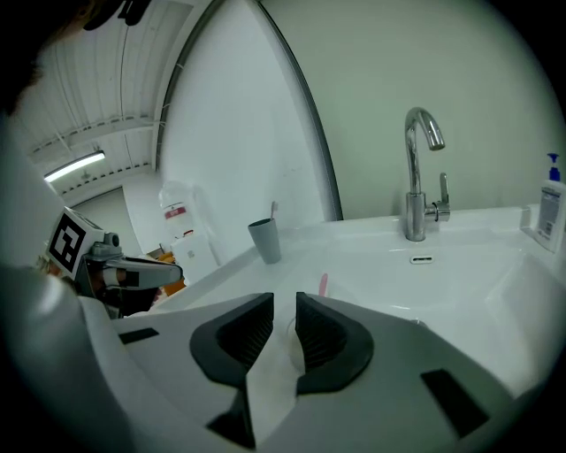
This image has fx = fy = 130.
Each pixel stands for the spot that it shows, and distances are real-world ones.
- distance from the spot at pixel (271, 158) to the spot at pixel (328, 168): 0.211 metres.
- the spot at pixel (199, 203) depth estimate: 1.079 metres.
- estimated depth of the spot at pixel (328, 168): 0.441 metres.
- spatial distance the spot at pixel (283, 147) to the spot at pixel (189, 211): 1.097 metres.
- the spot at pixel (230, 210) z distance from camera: 0.769 metres.
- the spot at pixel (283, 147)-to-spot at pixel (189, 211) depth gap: 0.660 metres.
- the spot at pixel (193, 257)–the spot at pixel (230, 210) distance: 0.651 metres.
